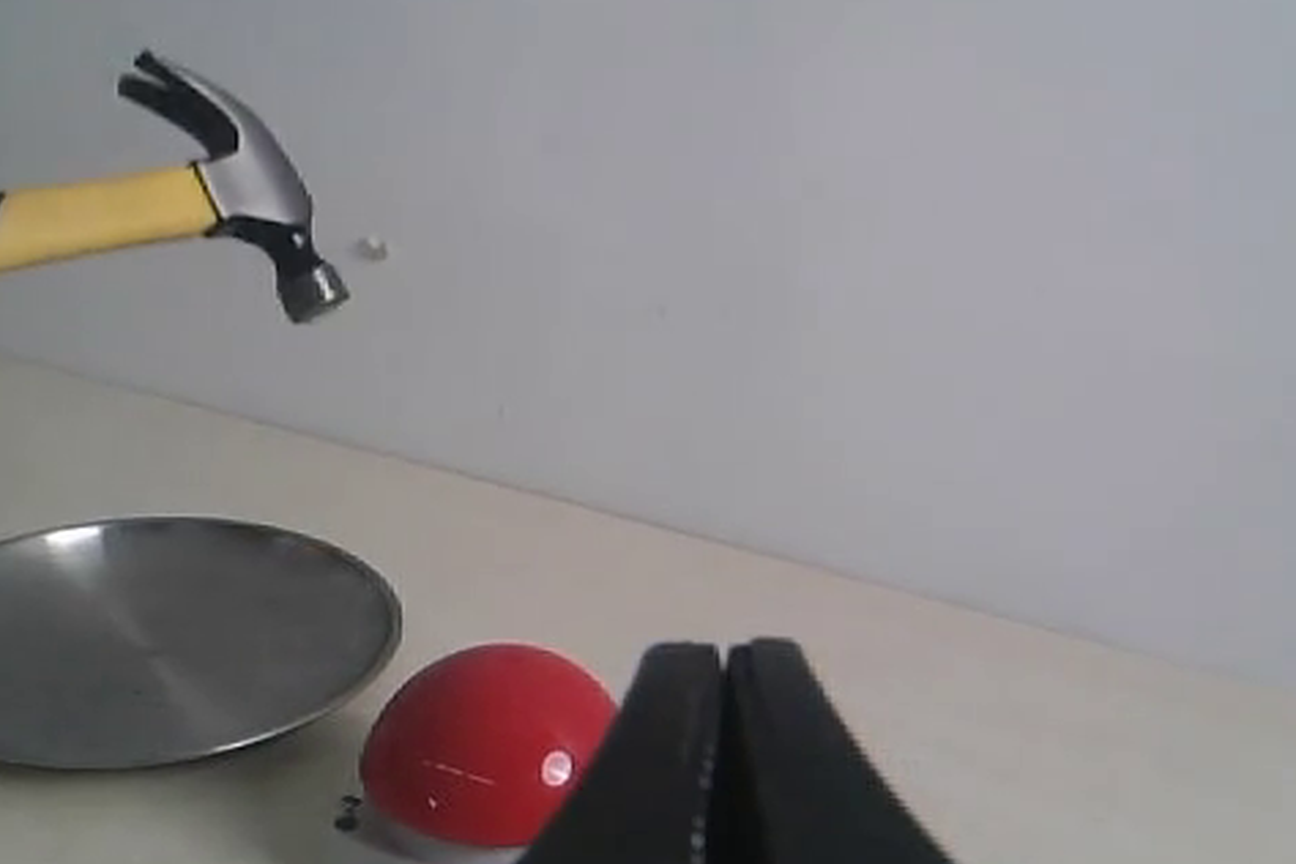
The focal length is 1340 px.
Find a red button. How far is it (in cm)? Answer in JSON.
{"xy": [479, 747], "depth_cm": 42.9}
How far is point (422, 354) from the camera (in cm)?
78.8
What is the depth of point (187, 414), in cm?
83.4
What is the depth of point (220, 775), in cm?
50.0
